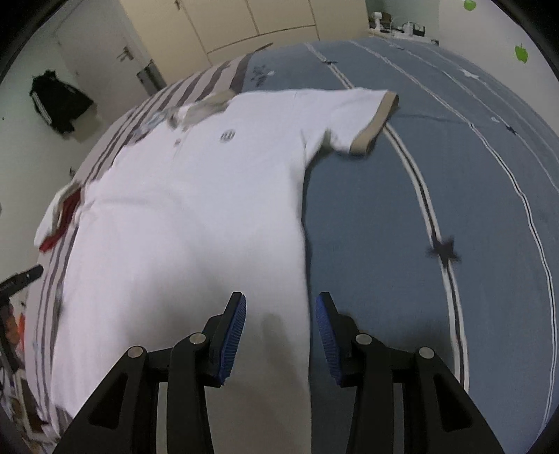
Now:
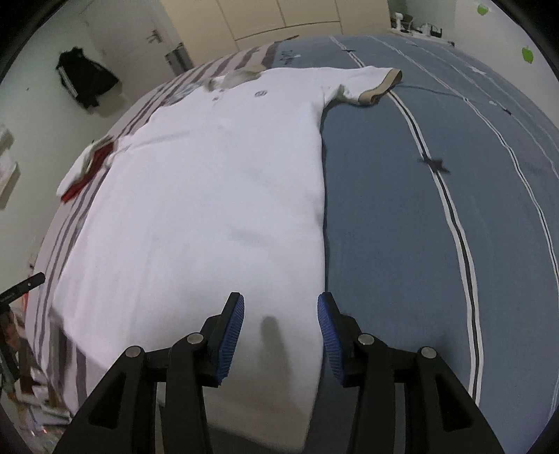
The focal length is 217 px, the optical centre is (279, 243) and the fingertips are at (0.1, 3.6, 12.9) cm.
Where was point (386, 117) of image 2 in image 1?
[384, 169]
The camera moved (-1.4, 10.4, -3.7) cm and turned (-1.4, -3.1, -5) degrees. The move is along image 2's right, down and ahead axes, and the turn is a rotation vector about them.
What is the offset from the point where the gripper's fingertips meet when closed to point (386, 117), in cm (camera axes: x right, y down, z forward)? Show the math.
Match in image 1: (384, 169)
Lens distortion: too large to triangulate
Estimated depth: about 22.7 cm
Right of the camera: about 14.2 cm
Down from the camera: about -16.9 cm
From the fingertips = (right, down, depth) - fingertips = (14.2, -16.9, 22.7) - (0.1, 3.6, 12.9) = (14.1, -20.5, 9.8) cm
Is that point where the fingertips would close? no
